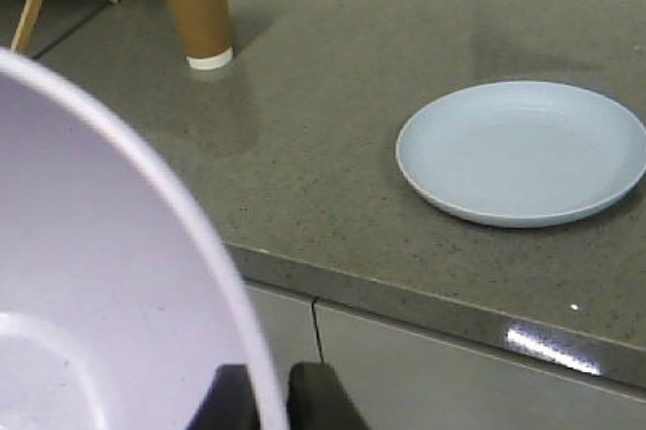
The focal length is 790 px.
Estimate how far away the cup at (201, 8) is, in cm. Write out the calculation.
Actual span ≈ 7.1 cm
Edge pixels: (171, 12), (227, 5)
Apparent span = √((227 − 171)² + (12 − 5)²) = 56 px
Distance = focal length × actual span ÷ apparent span = 790 × 7.1 ÷ 56 = 100.2 cm
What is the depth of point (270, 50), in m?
1.06
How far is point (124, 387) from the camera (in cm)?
16.3
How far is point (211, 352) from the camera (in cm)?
14.5
